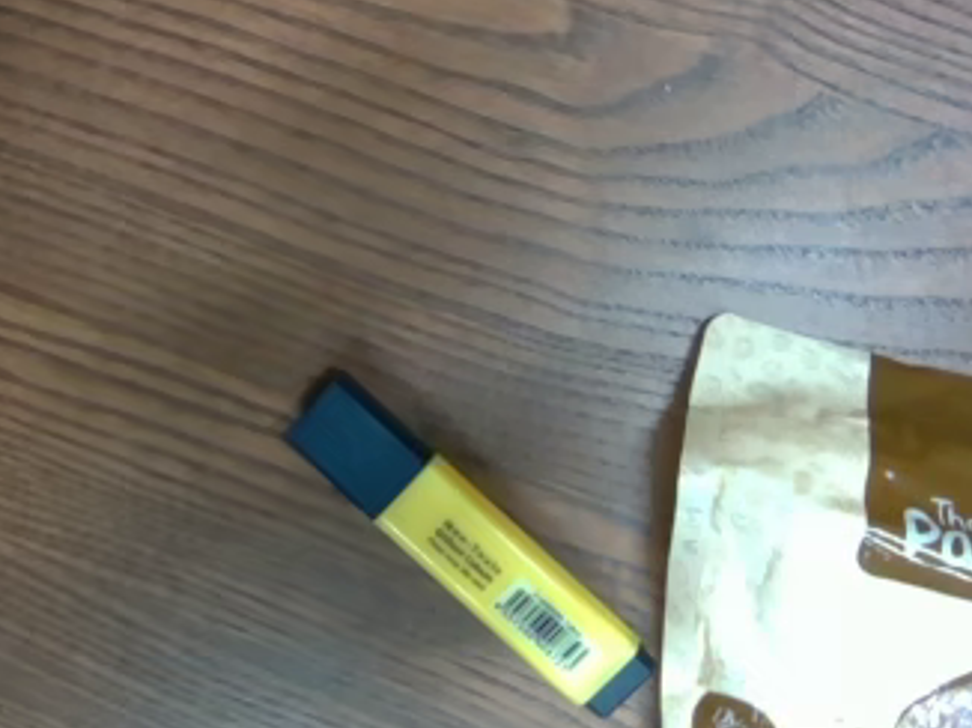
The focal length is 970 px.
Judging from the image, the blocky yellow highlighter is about 4.5 inches long.
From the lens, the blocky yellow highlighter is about 9.9 inches away.
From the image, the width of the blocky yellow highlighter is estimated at 0.9 inches.
